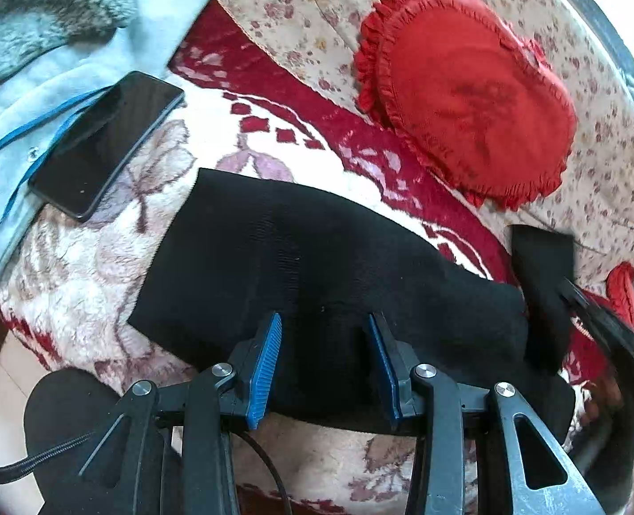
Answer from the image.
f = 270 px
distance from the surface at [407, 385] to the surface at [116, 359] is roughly 169 mm
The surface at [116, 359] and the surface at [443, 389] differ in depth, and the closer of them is the surface at [443, 389].
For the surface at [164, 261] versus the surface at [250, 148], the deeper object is the surface at [250, 148].
